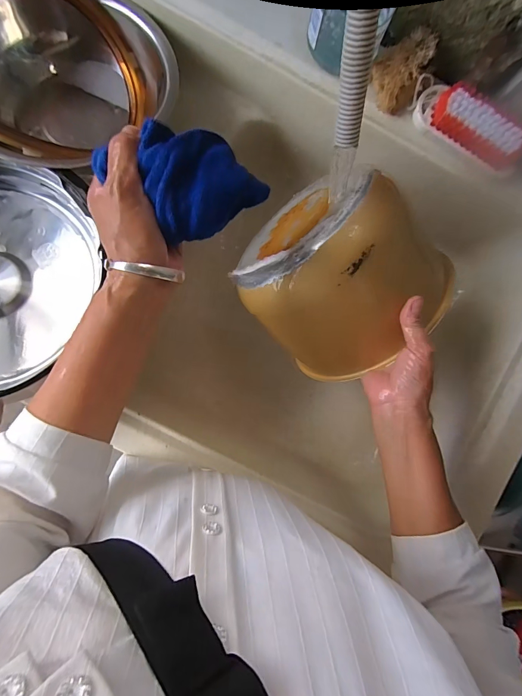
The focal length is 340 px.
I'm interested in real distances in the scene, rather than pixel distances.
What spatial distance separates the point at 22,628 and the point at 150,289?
197 millimetres

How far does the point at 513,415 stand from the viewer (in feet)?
1.405

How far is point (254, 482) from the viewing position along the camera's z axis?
1.038ft

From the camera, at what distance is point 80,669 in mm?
135

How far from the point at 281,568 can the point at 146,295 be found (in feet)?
0.670

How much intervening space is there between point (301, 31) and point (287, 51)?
0.027 meters

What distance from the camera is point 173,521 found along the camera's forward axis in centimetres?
24.3

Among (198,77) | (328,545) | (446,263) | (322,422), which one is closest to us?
(328,545)

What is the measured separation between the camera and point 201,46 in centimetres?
43.8

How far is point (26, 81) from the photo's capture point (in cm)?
42.4

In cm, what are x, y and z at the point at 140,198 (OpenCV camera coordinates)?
(-8.0, -10.0, 23.0)

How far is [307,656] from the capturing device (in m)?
0.172

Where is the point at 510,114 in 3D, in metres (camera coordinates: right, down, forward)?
(0.298, -0.279, 0.411)

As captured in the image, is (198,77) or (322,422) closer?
(198,77)

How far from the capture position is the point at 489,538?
46.13 inches

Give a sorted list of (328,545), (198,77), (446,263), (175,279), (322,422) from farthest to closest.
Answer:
1. (322,422)
2. (198,77)
3. (446,263)
4. (175,279)
5. (328,545)

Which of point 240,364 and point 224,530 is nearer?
point 224,530

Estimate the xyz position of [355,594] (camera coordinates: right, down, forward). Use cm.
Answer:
(5.7, 14.9, 20.7)

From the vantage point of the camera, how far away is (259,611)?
191mm

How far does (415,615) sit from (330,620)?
53 millimetres

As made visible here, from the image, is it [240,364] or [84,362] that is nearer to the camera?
[84,362]

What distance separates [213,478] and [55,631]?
16.0 cm

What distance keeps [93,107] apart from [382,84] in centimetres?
37.5
